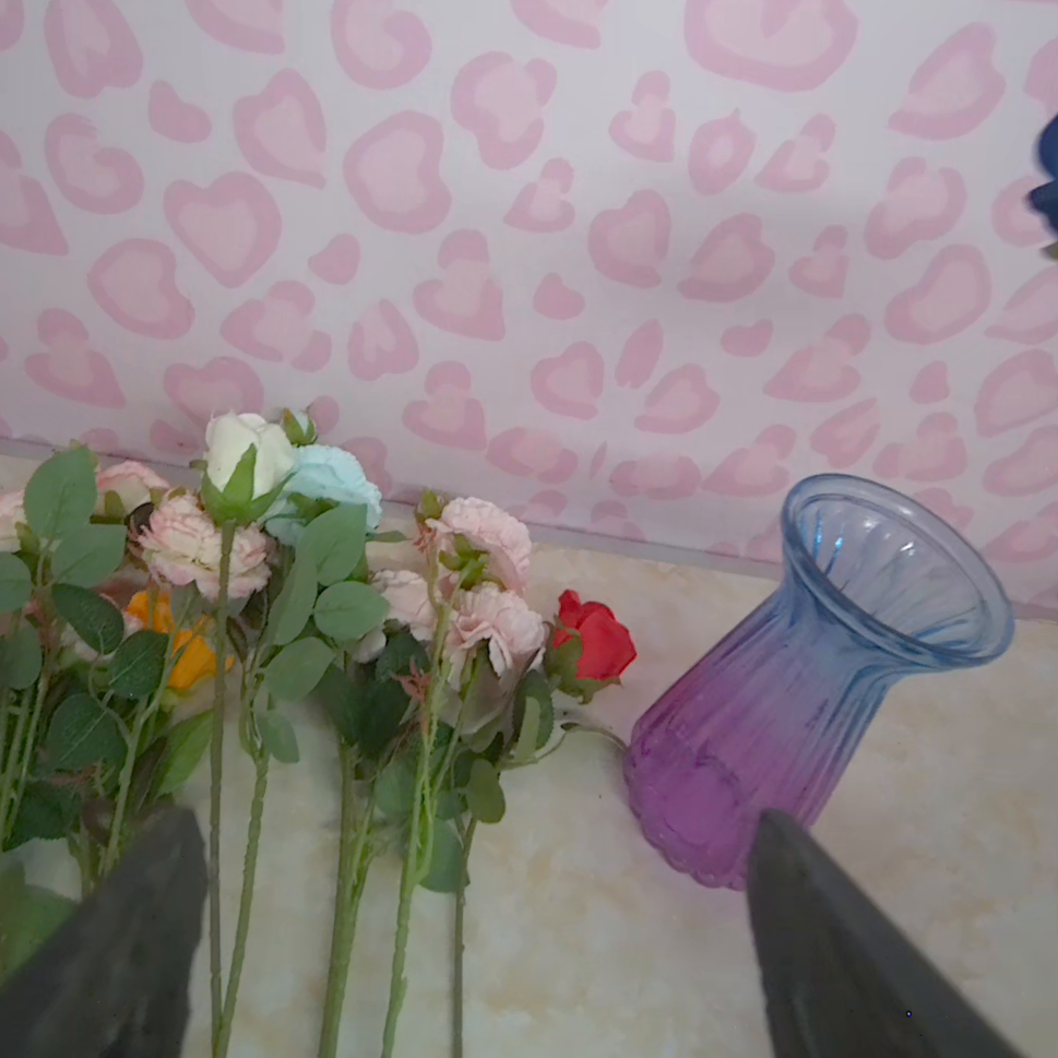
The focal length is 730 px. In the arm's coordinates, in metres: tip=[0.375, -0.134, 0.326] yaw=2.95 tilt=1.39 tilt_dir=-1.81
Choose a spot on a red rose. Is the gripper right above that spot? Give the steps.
Red rose: at (609, 643)
Spot straight below the gripper: below the picture
Gap right in the picture: about 0.165 m
Gap up in the picture: about 0.260 m
Picture right, in the arm's axes = (cos(yaw), sin(yaw)) = (cos(2.95), sin(2.95)) = (-0.982, 0.190)
Picture up, in the arm's axes = (-sin(yaw), cos(yaw)) = (-0.190, -0.982)
Move = gap right * picture right + gap up * picture up = 0.165 * (-0.982, 0.190) + 0.260 * (-0.190, -0.982) = (-0.211, -0.224) m
New position = tip + move = (0.375, -0.134) + (-0.211, -0.224) = (0.164, -0.358) m
Length of the move = sqrt((-0.211)^2 + (-0.224)^2) = 0.308 m
Lined up (within 0.02 m)? 0.308 >= 0.02, so no
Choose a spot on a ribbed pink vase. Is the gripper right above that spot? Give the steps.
Ribbed pink vase: at (893, 571)
Spot straight below the gripper: below the picture
Gap right in the picture: about 0.244 m
Gap up in the picture: about 0.197 m
Picture right, in the arm's axes = (cos(yaw), sin(yaw)) = (cos(2.95), sin(2.95)) = (-0.982, 0.190)
Picture up, in the arm's axes = (-sin(yaw), cos(yaw)) = (-0.190, -0.982)
Move = gap right * picture right + gap up * picture up = 0.244 * (-0.982, 0.190) + 0.197 * (-0.190, -0.982) = (-0.277, -0.147) m
New position = tip + move = (0.375, -0.134) + (-0.277, -0.147) = (0.098, -0.281) m
Length of the move = sqrt((-0.277)^2 + (-0.147)^2) = 0.314 m
Lined up (within 0.02 m)? 0.314 >= 0.02, so no
